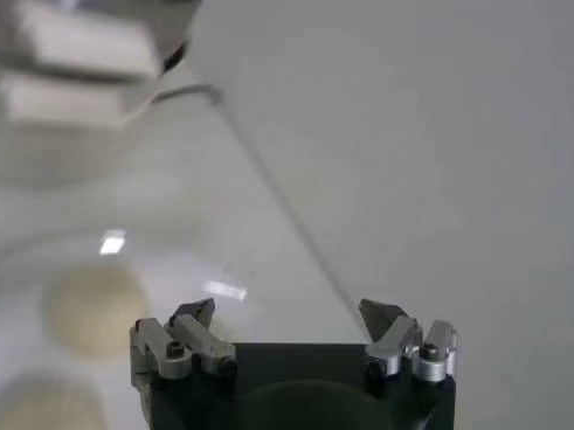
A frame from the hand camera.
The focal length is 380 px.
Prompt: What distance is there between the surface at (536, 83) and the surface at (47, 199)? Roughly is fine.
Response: 19in

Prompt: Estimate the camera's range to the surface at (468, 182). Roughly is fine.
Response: 17in

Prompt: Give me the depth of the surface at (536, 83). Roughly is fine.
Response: 15in

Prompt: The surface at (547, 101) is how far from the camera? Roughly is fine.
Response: 15in

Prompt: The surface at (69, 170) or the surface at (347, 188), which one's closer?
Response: the surface at (69, 170)

